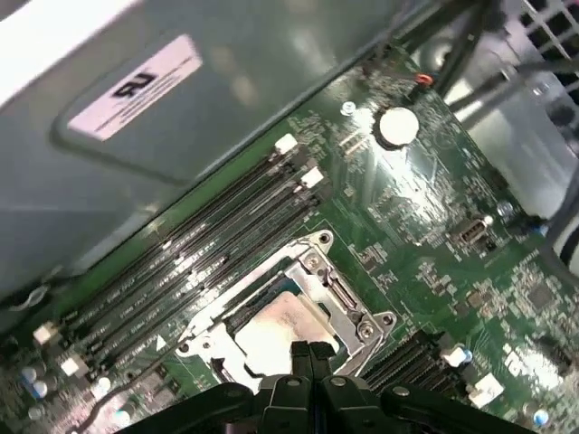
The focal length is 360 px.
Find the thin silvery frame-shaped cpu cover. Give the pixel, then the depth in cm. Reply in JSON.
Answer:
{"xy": [343, 291], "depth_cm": 18.5}

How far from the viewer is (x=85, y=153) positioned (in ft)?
0.282

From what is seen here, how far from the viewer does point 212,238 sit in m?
0.187

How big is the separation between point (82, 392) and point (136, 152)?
153 mm

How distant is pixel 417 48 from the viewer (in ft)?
0.676

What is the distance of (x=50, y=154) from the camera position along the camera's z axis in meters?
0.076

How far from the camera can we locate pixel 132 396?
0.620 feet

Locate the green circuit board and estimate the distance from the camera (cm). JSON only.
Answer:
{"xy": [426, 263], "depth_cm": 19.3}

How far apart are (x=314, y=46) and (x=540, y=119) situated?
0.157 meters

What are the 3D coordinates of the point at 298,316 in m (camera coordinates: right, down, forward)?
(0.006, 0.048, 0.183)

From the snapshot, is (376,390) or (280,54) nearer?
(280,54)

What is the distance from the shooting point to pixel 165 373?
0.616 feet

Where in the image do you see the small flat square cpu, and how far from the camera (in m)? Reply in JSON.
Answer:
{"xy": [277, 333], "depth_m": 0.183}

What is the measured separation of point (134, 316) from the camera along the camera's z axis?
0.612 ft

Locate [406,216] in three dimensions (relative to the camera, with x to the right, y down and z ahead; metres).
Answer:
(0.064, -0.002, 0.192)

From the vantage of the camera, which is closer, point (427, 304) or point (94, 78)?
point (94, 78)

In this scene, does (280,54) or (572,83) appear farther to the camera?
(572,83)

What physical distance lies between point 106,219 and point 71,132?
80 mm

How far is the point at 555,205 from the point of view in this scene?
8.21 inches

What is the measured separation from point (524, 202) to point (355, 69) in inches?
4.93
